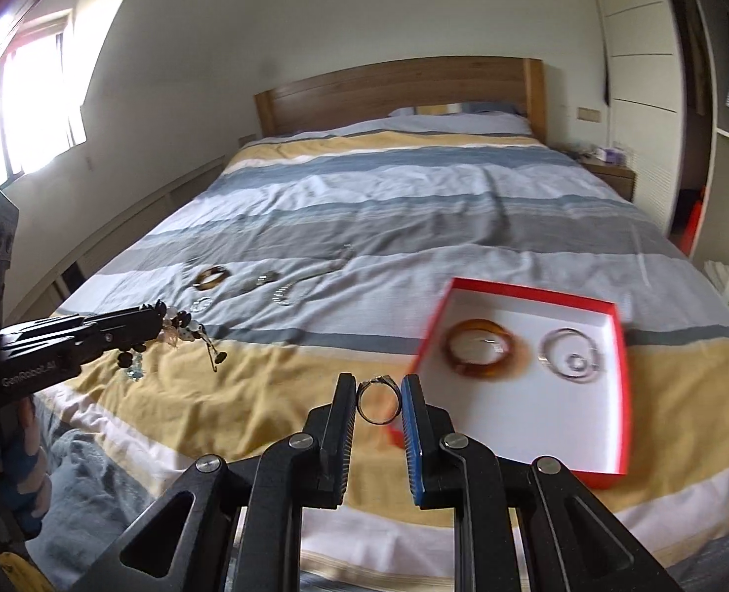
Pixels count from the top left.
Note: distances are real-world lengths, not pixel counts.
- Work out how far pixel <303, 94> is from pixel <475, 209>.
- roughly 1.69 m
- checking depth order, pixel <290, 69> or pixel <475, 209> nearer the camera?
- Looks like pixel <475, 209>.
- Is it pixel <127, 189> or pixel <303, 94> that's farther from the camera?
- Pixel <303, 94>, it's more distant.
